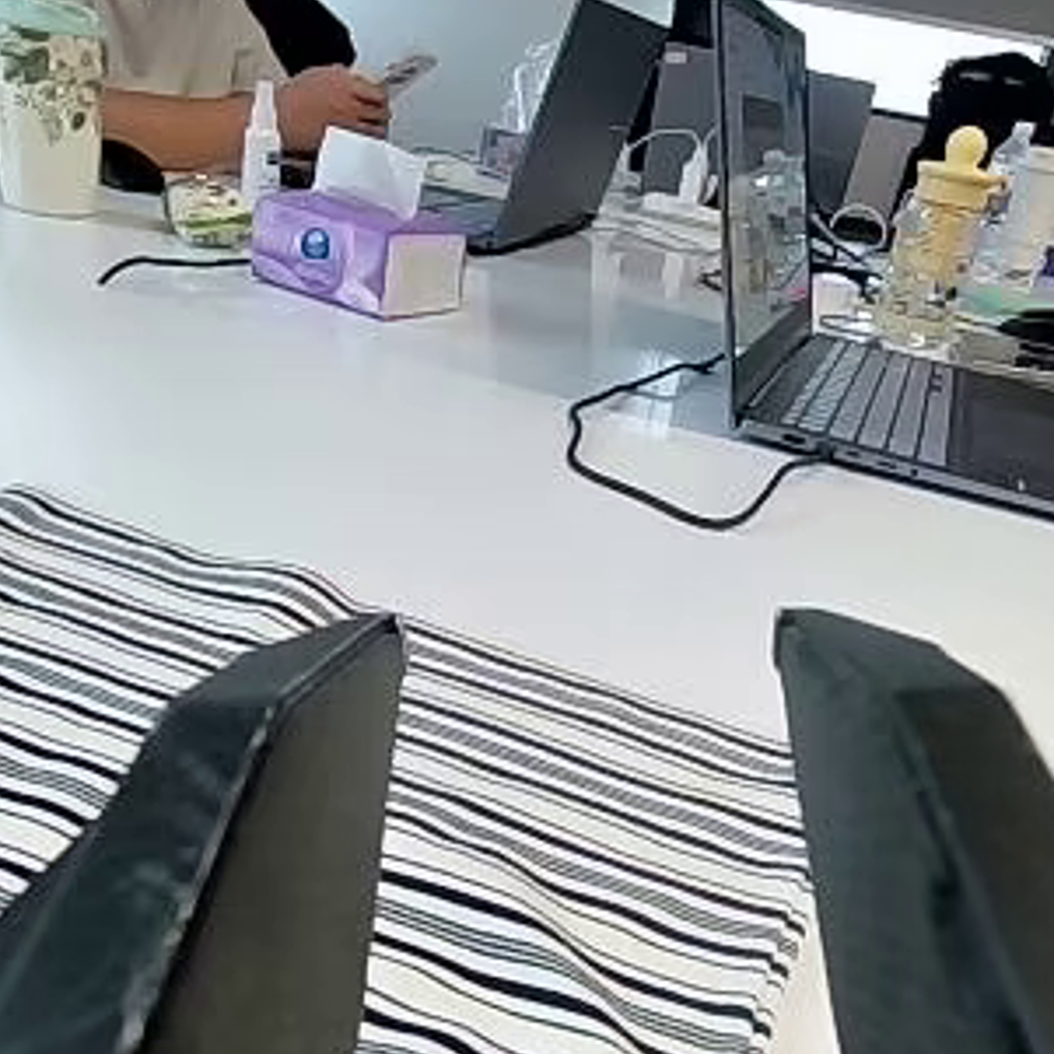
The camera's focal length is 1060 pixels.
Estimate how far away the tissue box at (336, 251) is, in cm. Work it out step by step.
True size ≈ 15.3 cm
Endpoints: (252, 235), (462, 277)
Size in the image = √((462 − 252)² + (277 − 235)²) = 214 px
Depth = focal length × true size ÷ size in the image = 1060 × 15.3 ÷ 214 = 75.8 cm
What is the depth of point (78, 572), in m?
0.362
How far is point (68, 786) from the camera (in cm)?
26.6
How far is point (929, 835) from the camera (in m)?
0.065
